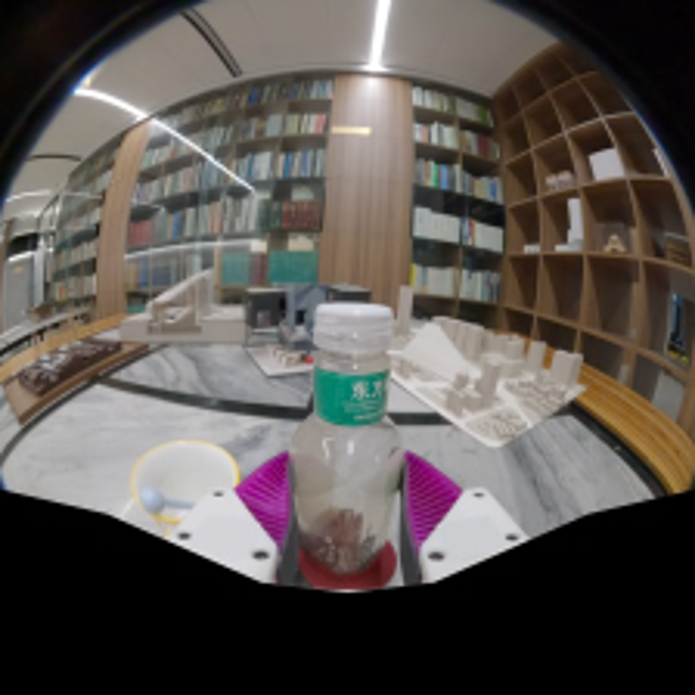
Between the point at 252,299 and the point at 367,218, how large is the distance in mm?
1751

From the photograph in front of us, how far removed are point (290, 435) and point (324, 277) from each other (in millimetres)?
1978

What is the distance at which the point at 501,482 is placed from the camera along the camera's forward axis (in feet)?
0.955

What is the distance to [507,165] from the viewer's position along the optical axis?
1.855m

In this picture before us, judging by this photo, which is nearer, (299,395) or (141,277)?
(299,395)

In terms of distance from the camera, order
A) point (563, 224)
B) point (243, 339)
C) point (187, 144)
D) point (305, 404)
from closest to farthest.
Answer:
point (305, 404)
point (243, 339)
point (563, 224)
point (187, 144)

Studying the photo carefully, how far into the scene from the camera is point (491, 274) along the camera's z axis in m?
2.248

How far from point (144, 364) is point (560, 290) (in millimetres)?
2667

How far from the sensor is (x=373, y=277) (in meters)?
2.219

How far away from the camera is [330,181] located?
2022mm

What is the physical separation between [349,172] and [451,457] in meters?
2.342

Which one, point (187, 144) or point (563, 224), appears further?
point (187, 144)

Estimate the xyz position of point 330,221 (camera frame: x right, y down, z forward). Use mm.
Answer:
(-146, -1051, 2117)

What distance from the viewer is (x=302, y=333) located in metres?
0.705

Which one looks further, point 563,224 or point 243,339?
point 563,224

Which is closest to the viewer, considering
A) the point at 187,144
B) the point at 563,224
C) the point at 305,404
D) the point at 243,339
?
the point at 305,404

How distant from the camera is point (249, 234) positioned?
2130mm

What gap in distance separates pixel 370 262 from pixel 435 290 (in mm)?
615

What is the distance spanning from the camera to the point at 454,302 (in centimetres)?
233.2

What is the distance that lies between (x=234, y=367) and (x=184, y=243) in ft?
7.215

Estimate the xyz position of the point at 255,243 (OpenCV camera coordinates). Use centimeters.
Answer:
(-80.2, -90.1, 215.9)

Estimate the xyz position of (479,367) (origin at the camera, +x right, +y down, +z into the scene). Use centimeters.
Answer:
(39.1, 6.2, 74.0)

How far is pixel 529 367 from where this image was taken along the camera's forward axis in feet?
2.380
